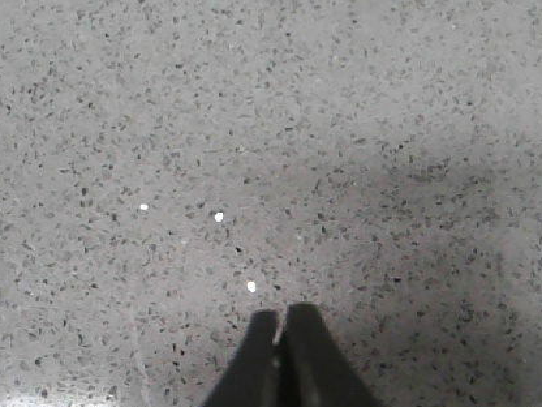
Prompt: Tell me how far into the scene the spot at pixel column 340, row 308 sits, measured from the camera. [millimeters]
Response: 236 millimeters

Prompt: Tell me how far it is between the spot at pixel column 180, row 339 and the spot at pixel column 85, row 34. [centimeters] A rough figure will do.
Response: 12 centimeters

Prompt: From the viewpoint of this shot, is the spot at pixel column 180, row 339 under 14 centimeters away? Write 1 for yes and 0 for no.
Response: 0

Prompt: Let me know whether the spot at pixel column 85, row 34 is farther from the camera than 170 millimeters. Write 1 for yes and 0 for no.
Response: 1

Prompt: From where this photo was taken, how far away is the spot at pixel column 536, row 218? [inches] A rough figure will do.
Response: 10 inches

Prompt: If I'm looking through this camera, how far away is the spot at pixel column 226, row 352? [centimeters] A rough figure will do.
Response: 23 centimeters

